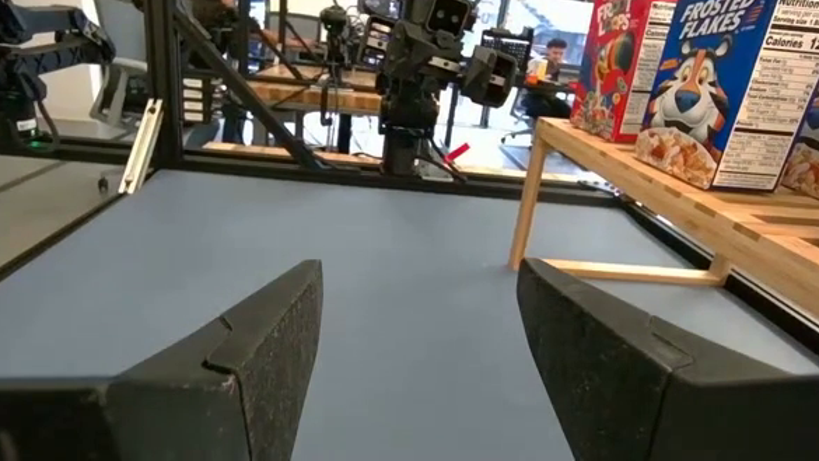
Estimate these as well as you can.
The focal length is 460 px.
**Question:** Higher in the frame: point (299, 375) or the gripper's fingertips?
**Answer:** The gripper's fingertips

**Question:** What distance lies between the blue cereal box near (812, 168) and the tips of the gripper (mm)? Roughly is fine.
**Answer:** Around 304 millimeters

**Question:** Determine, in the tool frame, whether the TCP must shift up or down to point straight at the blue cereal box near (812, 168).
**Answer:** Down

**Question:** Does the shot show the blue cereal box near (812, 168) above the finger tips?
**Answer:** Yes

